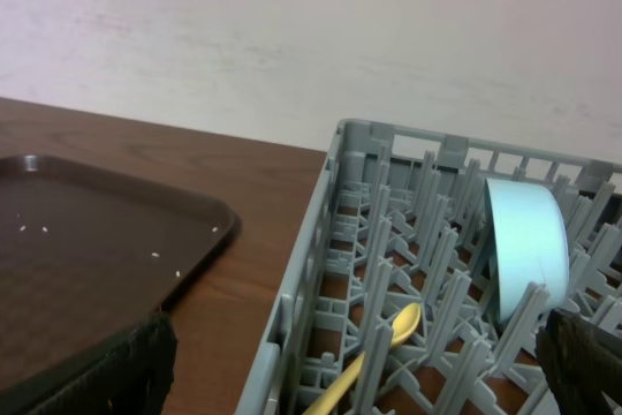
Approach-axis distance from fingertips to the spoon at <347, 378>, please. ~9.8 cm.
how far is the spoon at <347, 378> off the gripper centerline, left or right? 0.3 cm to the left.
